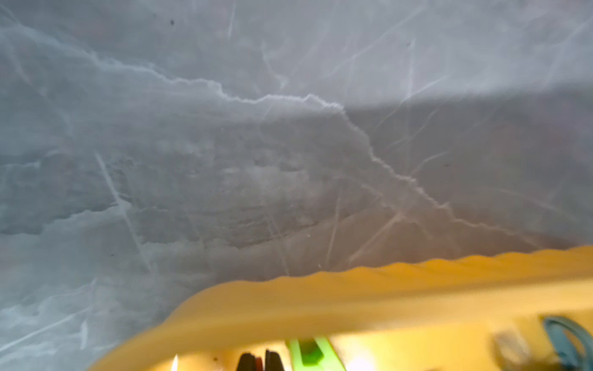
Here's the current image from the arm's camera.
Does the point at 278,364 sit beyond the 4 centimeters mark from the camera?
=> yes
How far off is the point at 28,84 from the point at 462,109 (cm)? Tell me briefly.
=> Approximately 18.2 centimeters.
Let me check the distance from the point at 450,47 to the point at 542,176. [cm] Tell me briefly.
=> About 6.8 centimeters.
